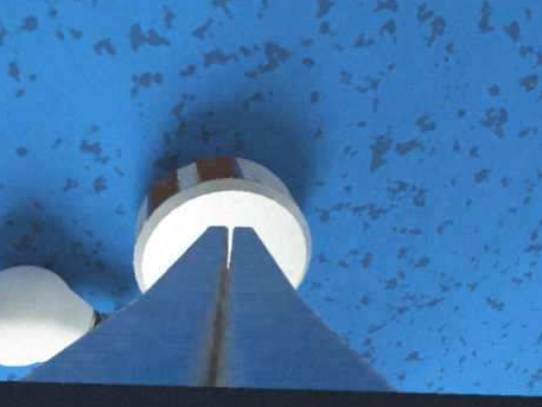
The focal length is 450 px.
The camera sees pixel (493, 204) at a depth of 28 cm.
In the real scene, pixel (393, 367) and the can at (218, 203) are separated by 21 cm, point to point.
In this image, the depth of the bulb at (27, 316) is roughly 19 cm.
The can at (218, 203) lies at roughly 20 cm from the camera.
The Euclidean distance from pixel (478, 12) to the bulb at (27, 316) measures 25 cm.
Relative to the camera, pixel (393, 367) sits at a depth of 33 cm.
Between pixel (457, 310) and pixel (144, 0), the one more in the foreground is pixel (144, 0).
